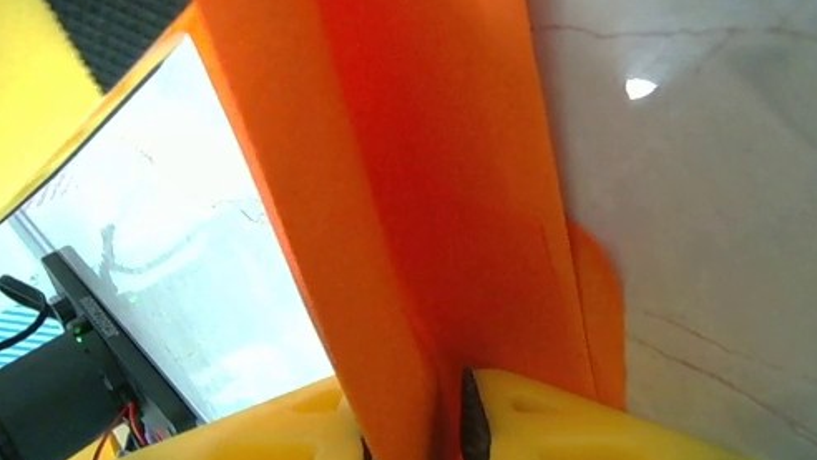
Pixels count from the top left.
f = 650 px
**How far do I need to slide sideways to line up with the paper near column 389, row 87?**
Left by 4 mm.

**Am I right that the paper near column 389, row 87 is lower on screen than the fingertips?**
No.

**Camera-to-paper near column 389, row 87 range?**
71 mm.

